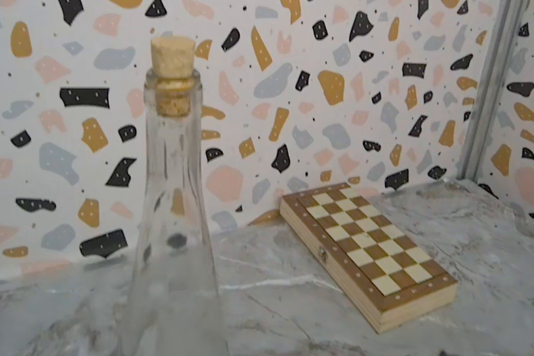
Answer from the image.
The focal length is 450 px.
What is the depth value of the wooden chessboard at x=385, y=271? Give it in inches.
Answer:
22.0
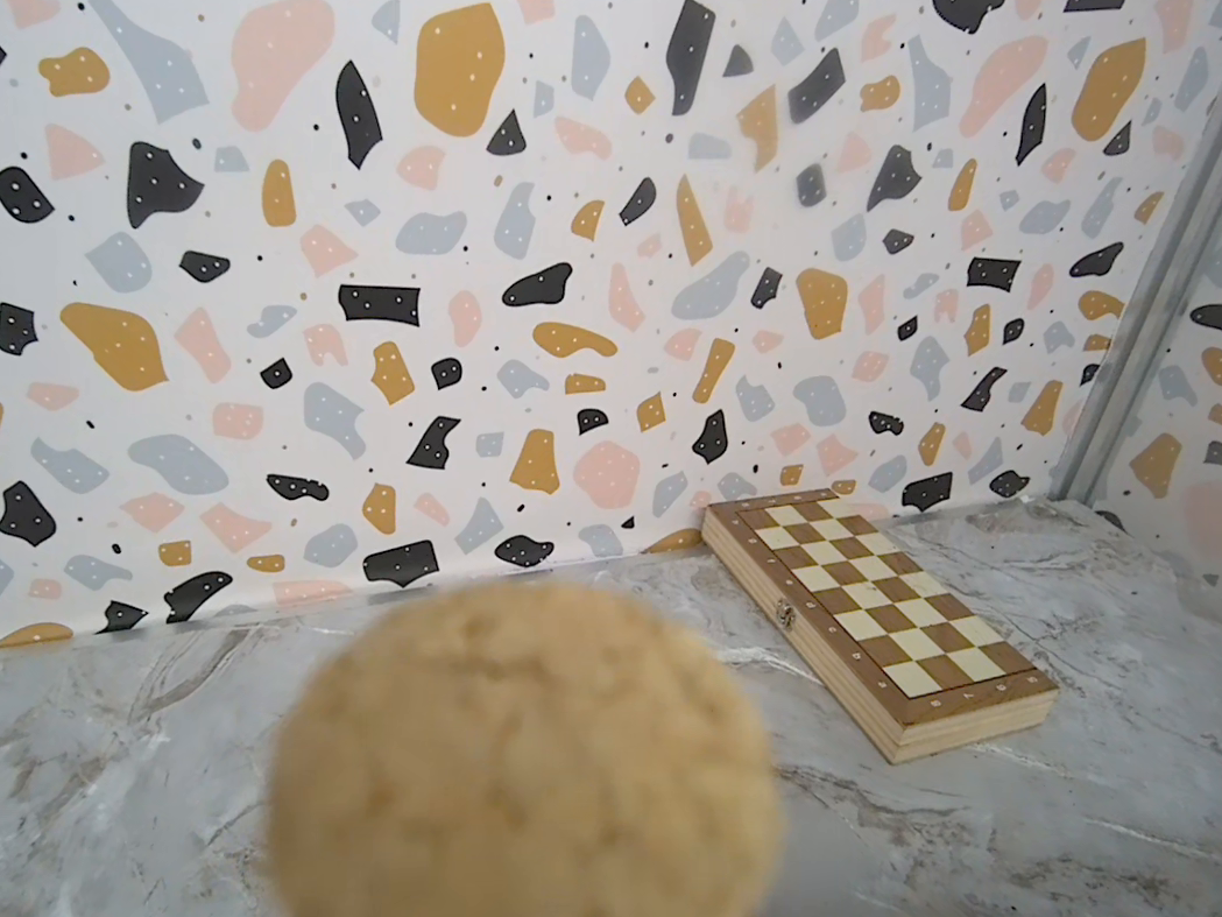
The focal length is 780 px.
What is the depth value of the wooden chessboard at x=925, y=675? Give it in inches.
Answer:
19.7
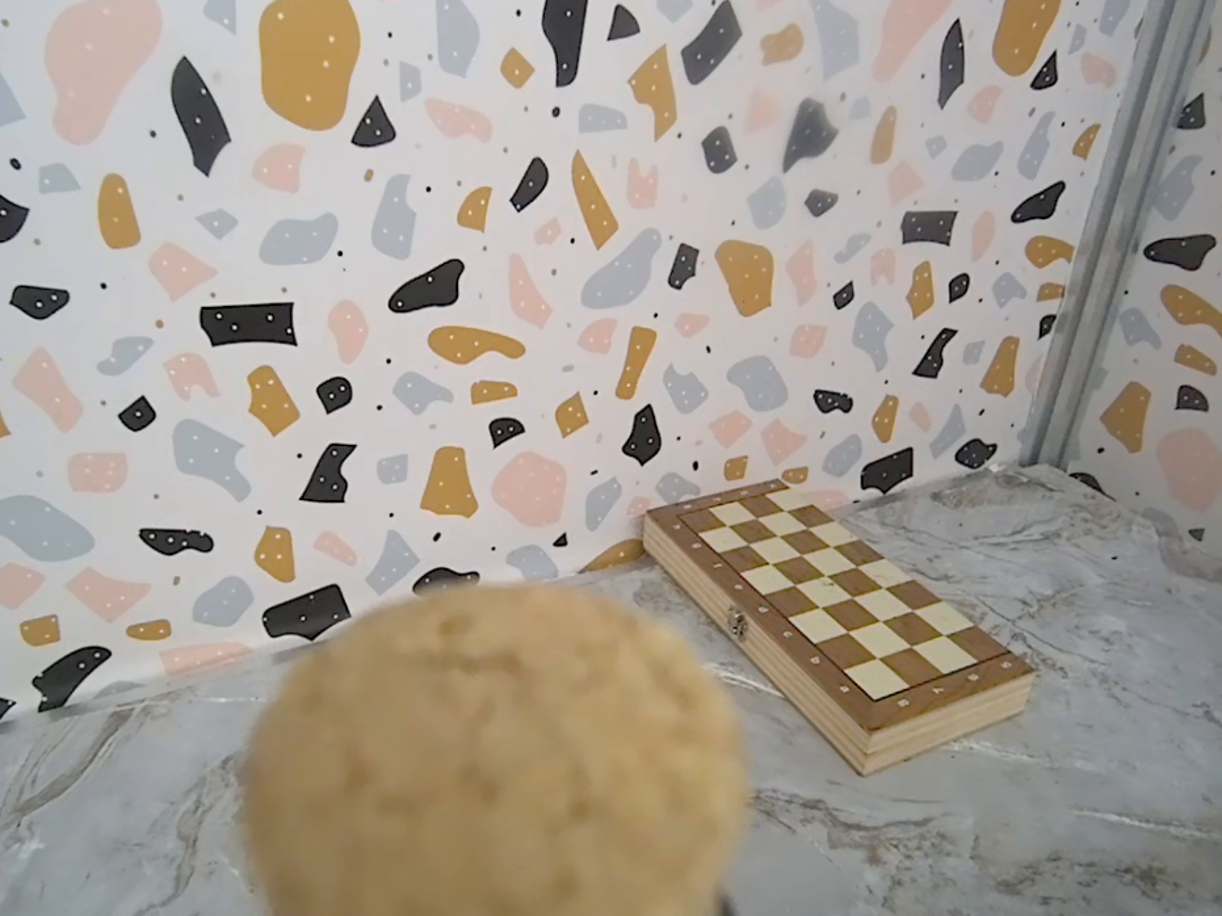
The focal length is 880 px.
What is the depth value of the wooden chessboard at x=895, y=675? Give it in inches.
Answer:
20.0
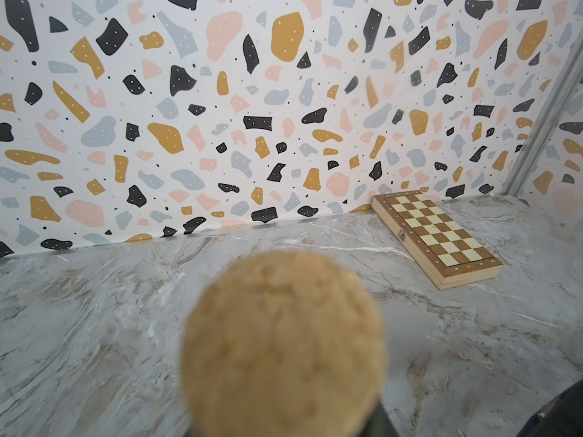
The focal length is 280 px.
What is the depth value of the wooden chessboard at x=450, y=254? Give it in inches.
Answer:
19.6
